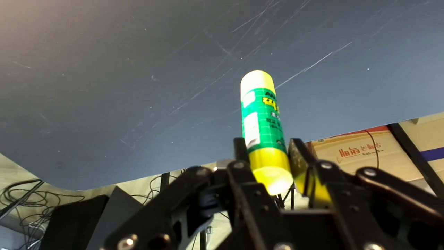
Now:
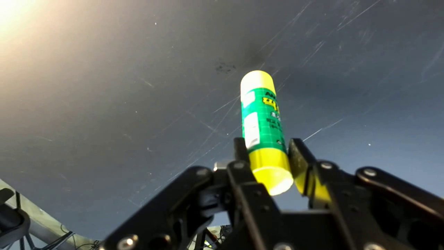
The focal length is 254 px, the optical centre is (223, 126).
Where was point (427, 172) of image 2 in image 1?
[406, 95]
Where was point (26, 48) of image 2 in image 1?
out of view
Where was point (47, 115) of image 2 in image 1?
[27, 33]
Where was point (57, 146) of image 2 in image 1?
[38, 76]
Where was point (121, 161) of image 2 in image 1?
[118, 94]
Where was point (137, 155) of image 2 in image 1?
[138, 85]
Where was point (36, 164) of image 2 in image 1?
[6, 101]
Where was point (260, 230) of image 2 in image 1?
on the gripper
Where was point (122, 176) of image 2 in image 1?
[117, 112]
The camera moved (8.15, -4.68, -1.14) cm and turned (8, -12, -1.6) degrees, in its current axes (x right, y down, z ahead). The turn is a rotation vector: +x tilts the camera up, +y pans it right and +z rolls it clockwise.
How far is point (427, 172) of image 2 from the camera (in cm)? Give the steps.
Match in image 1: (406, 95)
Lens distortion: small
Corrected for the turn = (406, 95) rotated by (-8, 12, 1.6) degrees = (502, 135)
Disparity in x = 502 - 427 = 75 px
Pixels from centre = 502 - 223 = 279 px
Depth = (focal length · move right - pixels from centre · move ahead) / disparity = (254 · 8.15 - 279 · (-1.14)) / 75 = (2070.1 - (-318.06)) / 75 = 2388.16 / 75 = 31.8 cm
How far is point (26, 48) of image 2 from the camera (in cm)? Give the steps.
Match in image 1: out of view, so can't triangulate
Estimated depth ≈ 26.3 cm
